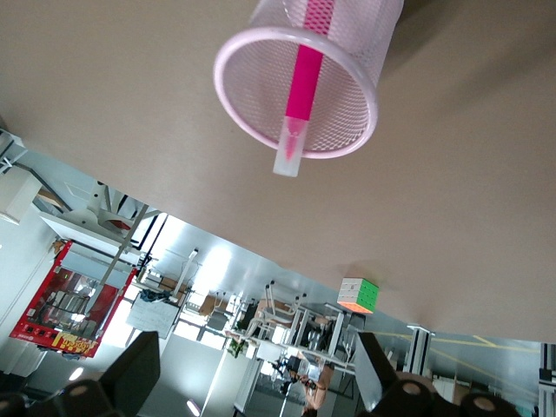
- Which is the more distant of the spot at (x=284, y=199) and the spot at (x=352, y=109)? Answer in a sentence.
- I think the spot at (x=284, y=199).
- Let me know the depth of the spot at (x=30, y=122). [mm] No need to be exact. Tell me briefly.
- 563 mm from the camera.
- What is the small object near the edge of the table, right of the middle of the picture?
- A cube with green and orange faces
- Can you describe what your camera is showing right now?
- I see an upside-down view of a tabletop with a pink mesh cup holding a pink pen or marker and a small green and orange cube, with a cluttered room behind and my black gripper fingers at the bottom.
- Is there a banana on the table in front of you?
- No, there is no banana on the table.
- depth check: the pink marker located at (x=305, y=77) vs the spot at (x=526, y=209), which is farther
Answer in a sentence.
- That's the spot at (x=526, y=209).
